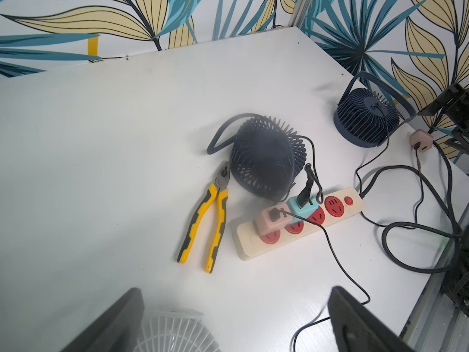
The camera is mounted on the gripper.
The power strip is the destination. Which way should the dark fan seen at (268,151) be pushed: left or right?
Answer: Right.
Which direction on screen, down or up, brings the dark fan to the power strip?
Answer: Down.
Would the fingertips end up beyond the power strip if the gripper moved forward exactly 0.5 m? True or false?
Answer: True.
